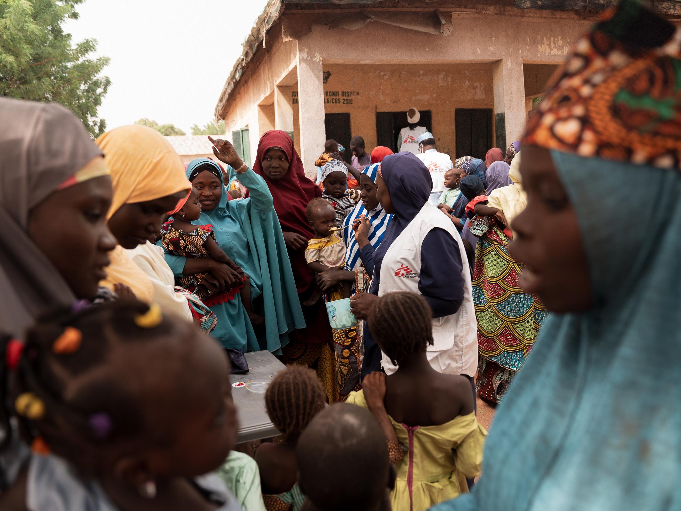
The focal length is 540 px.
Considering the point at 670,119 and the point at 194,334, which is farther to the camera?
the point at 194,334

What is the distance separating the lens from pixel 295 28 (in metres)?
8.17

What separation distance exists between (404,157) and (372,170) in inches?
26.3

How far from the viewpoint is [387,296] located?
235 cm

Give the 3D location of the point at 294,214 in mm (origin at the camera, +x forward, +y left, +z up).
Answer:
(4488, 380, 344)

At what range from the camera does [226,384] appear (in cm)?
107

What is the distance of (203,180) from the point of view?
375cm

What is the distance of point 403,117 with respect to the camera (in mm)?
12336

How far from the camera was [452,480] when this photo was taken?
7.51ft

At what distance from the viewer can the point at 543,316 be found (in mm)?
4750

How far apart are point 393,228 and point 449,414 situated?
142 cm

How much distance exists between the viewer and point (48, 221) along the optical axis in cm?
115

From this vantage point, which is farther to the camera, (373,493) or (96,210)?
(373,493)

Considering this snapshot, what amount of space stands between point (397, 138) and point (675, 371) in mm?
11810

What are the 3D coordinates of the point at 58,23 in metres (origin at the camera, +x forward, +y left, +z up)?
(18.69, 9.76, 8.03)

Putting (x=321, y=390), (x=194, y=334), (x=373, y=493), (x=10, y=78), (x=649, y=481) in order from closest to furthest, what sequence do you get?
(x=649, y=481)
(x=194, y=334)
(x=373, y=493)
(x=321, y=390)
(x=10, y=78)

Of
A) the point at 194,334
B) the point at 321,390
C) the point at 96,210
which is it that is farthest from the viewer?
the point at 321,390

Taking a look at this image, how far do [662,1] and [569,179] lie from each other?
10.2 meters

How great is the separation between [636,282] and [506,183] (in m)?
5.54

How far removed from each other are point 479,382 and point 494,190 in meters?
1.98

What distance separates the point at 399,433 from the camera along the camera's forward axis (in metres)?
2.26

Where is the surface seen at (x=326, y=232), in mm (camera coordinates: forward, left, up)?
(4262, 111, 180)

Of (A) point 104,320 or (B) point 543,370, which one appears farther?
(B) point 543,370
